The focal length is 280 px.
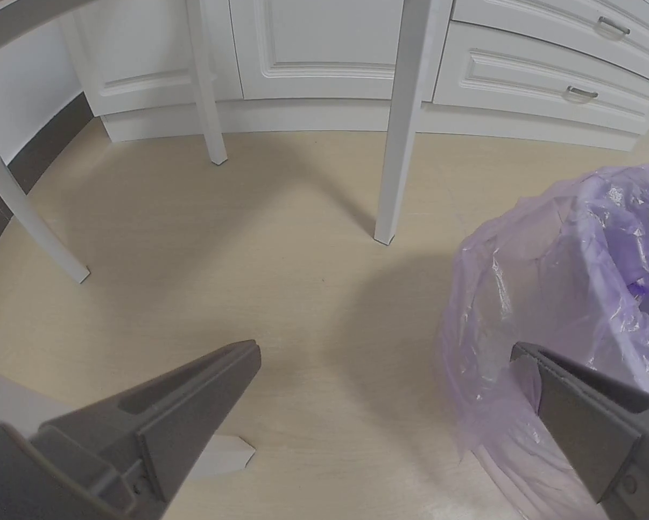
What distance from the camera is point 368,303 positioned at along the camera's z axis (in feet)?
1.190

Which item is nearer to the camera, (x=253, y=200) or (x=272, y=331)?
(x=272, y=331)

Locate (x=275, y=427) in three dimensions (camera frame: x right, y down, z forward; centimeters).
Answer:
(-5.7, 18.1, 28.9)

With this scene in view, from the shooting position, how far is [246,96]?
512 millimetres

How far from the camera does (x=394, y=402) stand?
0.961 feet

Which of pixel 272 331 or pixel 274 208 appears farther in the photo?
pixel 274 208

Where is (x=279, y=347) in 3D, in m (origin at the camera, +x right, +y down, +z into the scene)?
(-0.055, 0.105, 0.339)

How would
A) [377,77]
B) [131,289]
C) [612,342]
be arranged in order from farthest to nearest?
[377,77] > [131,289] > [612,342]

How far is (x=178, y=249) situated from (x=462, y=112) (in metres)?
0.632

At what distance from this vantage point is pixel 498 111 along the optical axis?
507 millimetres

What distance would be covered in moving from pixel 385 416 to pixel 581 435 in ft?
0.874

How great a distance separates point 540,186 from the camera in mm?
465

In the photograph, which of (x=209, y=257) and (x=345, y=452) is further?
(x=209, y=257)

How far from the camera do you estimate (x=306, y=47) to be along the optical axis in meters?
0.425

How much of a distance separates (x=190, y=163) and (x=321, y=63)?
0.335 metres

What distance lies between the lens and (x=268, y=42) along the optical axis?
41.9 centimetres

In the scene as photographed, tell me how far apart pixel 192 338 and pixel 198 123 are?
47.9cm

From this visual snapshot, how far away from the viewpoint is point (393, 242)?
41.3 centimetres

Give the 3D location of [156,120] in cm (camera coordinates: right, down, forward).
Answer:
(-41.1, -30.4, 57.2)

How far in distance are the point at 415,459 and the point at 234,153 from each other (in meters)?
0.595

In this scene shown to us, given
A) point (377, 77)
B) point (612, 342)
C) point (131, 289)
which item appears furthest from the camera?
point (377, 77)

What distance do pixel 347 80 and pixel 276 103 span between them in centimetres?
16.1

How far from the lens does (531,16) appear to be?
0.304m
